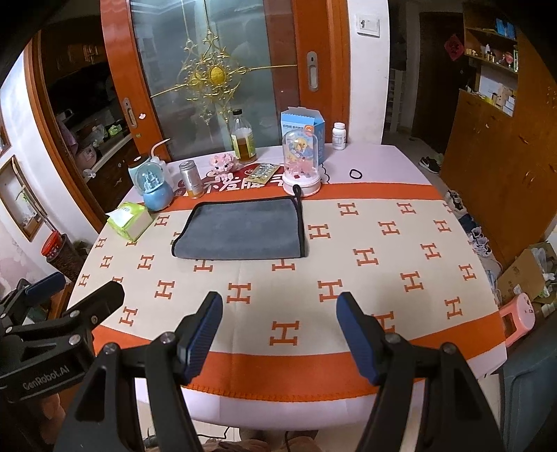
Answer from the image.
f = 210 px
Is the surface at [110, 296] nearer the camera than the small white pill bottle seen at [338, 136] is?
Yes.
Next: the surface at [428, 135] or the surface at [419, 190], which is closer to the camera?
The surface at [419, 190].
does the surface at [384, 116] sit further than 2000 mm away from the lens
No.
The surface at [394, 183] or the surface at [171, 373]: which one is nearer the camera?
The surface at [171, 373].
